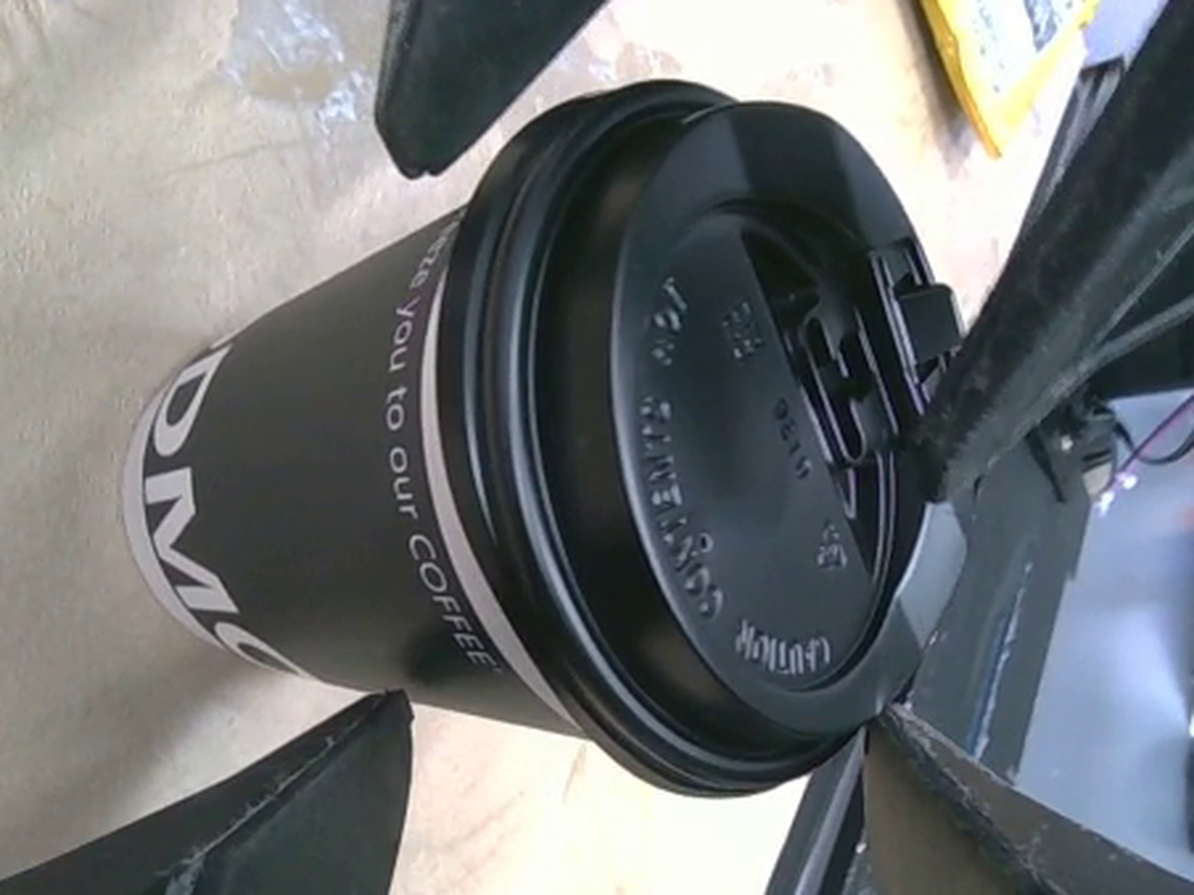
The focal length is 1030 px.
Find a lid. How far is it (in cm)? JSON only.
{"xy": [743, 323], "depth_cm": 12.1}
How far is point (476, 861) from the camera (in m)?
0.24
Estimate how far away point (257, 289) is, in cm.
19.9
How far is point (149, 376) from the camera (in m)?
0.18
